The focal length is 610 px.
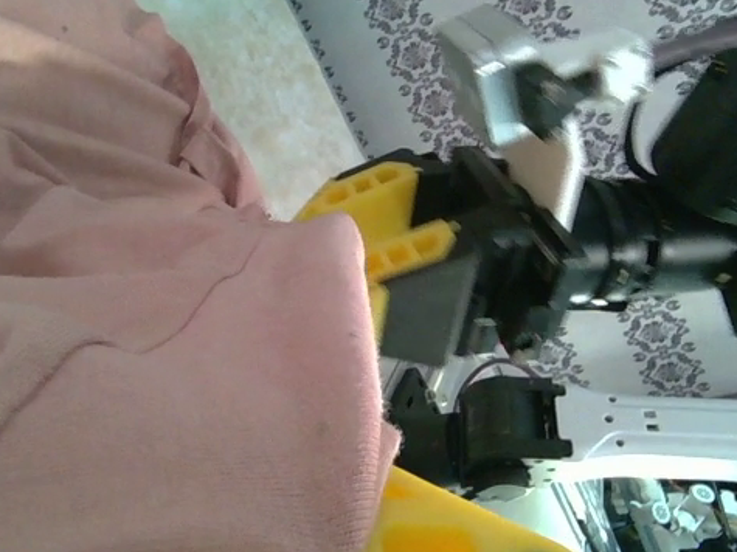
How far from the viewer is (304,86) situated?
1.985 ft

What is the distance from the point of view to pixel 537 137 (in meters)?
0.220

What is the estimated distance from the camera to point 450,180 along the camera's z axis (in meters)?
0.268

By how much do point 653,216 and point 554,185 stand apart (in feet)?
0.199

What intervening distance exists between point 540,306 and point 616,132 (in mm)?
506

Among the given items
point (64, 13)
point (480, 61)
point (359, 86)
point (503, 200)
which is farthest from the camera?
point (359, 86)

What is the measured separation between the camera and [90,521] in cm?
6.8

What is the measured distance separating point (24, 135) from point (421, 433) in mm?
368

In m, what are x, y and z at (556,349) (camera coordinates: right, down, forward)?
(0.243, 0.096, 0.808)

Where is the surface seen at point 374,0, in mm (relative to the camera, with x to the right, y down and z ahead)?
(7, -311, 685)

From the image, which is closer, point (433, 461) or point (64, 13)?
point (64, 13)

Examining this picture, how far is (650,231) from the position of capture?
262 millimetres

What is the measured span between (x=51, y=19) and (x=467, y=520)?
36.6 cm

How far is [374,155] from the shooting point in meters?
0.769

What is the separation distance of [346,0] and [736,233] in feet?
1.806

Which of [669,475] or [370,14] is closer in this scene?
[669,475]

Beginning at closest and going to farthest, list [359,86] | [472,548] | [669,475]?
[472,548] → [669,475] → [359,86]

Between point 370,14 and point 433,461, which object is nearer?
point 433,461

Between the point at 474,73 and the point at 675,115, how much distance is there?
3.88 inches

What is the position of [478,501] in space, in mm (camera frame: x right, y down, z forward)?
(87, 179, 492)

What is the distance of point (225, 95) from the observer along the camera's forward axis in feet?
1.596

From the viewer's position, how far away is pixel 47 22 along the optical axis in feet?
1.065

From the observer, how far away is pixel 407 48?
2.292ft
